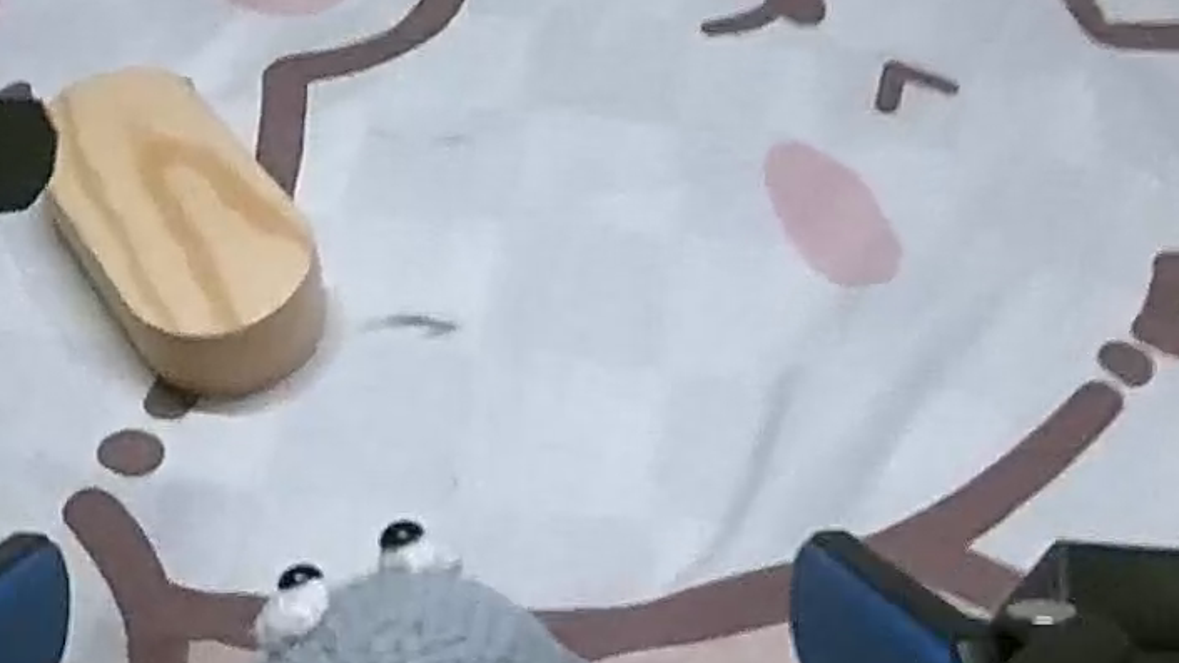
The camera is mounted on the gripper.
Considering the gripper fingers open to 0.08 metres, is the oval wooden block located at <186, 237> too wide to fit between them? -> no
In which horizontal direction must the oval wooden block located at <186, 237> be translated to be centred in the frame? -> right
